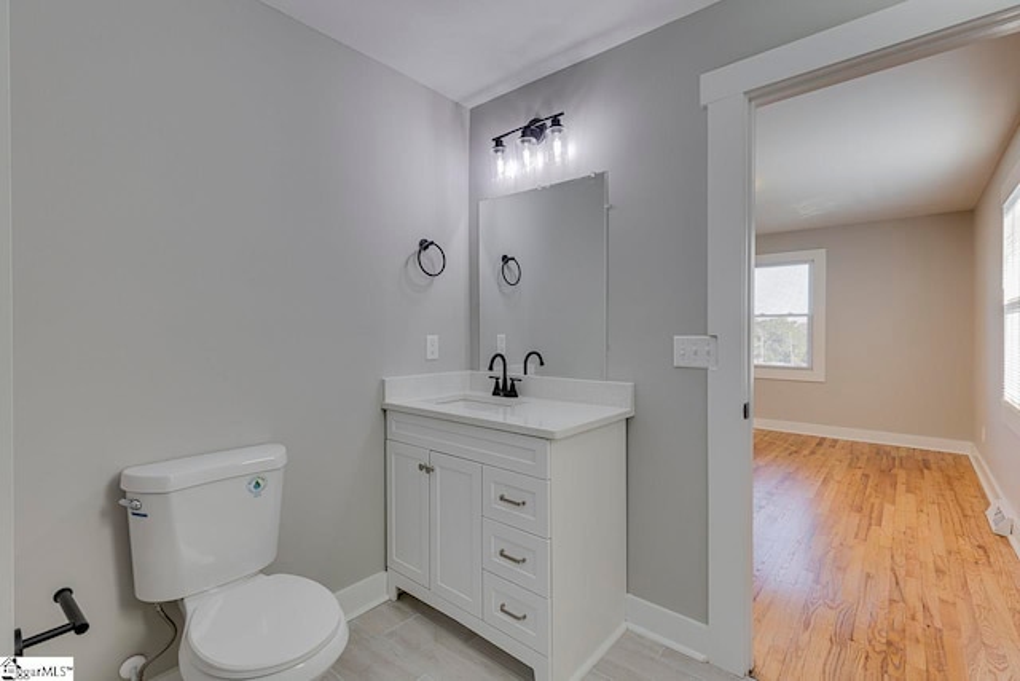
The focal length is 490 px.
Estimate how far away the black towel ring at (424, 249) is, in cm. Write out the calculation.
Edge pixels: (430, 239), (430, 277)
Actual size: about 18.3 cm
Size in pixels = 277 - 239 = 38 px
Distance = focal length * actual size / size in pixels = 490 * 18.3 / 38 = 236.0 cm
